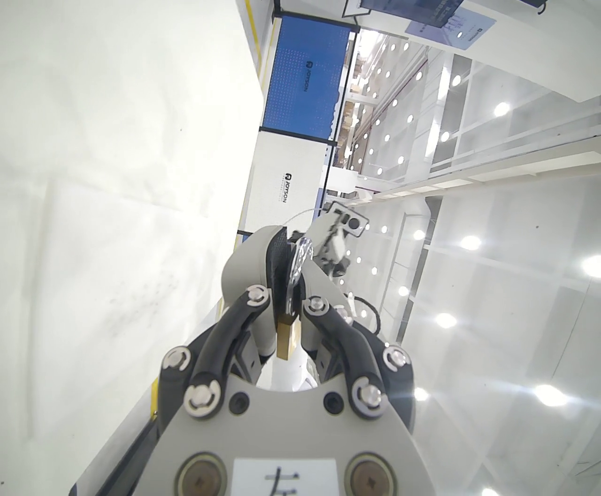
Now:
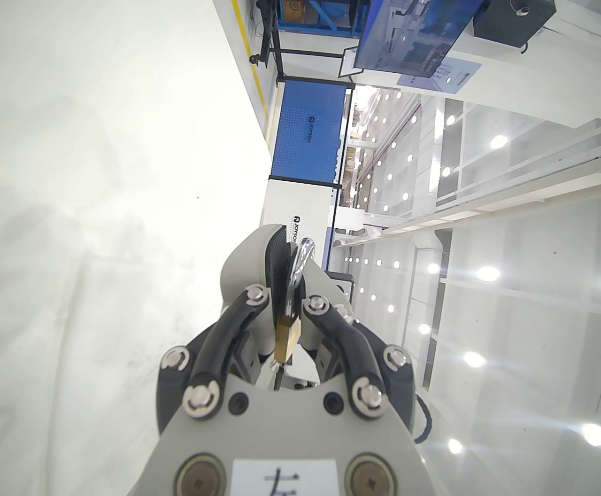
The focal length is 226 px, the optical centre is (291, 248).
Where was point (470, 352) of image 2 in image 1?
[443, 313]
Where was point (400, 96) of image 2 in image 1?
[407, 47]
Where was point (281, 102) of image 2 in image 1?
[277, 41]
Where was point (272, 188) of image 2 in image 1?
[263, 141]
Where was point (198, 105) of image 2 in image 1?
[180, 18]
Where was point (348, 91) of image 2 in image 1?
[352, 35]
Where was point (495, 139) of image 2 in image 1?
[498, 106]
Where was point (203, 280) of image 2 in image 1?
[188, 226]
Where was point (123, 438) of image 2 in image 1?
[110, 375]
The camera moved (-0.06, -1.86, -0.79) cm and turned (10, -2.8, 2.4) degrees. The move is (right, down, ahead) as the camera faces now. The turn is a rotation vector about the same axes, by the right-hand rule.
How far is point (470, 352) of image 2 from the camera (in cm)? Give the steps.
In image 1: (443, 313)
Lens distortion: too large to triangulate
Estimated depth: about 455.0 cm
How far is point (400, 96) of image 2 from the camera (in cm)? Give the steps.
In image 1: (407, 47)
Lens distortion: too large to triangulate
Estimated depth: about 580.1 cm
